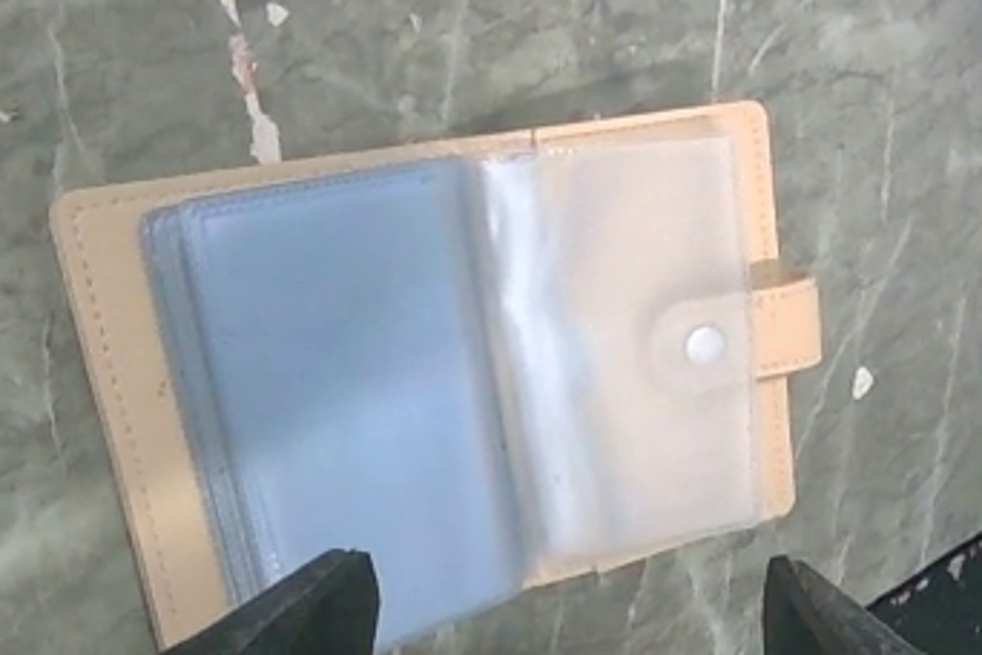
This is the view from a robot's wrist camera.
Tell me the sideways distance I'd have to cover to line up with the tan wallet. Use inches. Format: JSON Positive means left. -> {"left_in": 3.6}
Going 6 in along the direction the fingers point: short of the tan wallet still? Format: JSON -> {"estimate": false}
